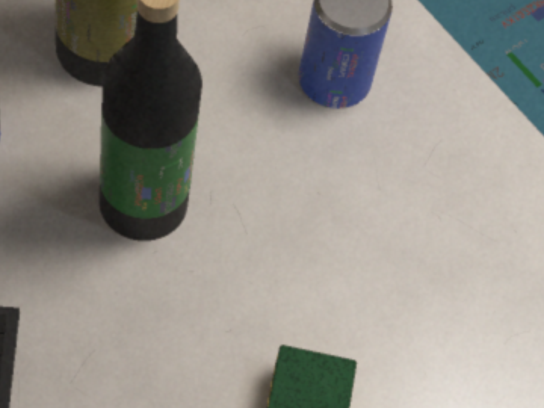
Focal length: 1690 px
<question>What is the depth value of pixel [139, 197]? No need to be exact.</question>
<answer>The depth is 4 feet.</answer>
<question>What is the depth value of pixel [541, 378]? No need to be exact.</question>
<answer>The depth is 5 feet.</answer>
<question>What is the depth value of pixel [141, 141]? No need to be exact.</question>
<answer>The depth is 4 feet.</answer>
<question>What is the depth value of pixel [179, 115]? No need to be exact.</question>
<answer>The depth is 4 feet.</answer>
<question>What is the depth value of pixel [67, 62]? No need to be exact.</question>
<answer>The depth is 5 feet.</answer>
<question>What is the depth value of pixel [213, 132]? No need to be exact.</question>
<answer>The depth is 5 feet.</answer>
